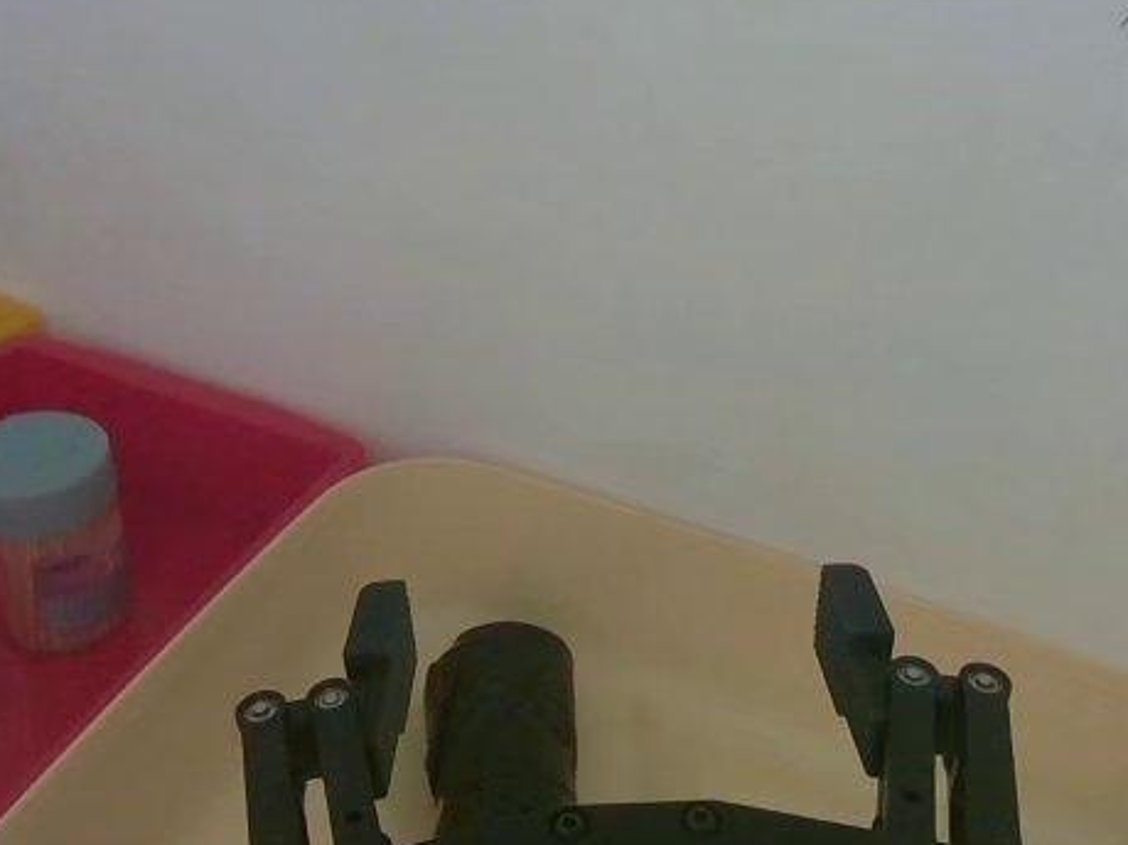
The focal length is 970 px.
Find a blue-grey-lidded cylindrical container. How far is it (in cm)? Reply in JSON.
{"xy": [33, 472], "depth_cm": 32.9}
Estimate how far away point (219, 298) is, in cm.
40.4
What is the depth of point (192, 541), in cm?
41.6
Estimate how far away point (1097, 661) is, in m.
0.336
